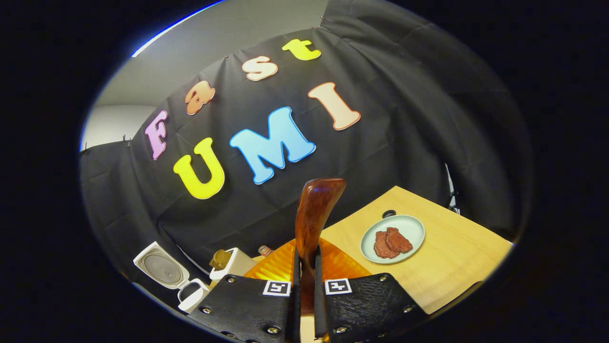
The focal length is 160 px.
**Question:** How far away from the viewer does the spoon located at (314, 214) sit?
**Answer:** Looks like 0.092 metres.

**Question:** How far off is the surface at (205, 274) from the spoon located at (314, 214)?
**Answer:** Somewhere around 1.281 metres.

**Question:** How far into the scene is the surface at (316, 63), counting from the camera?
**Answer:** Roughly 0.634 metres.

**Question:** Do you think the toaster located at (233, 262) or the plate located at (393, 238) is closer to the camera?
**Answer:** The plate sits closer.

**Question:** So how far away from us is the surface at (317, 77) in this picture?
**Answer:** Its depth is about 0.646 metres.

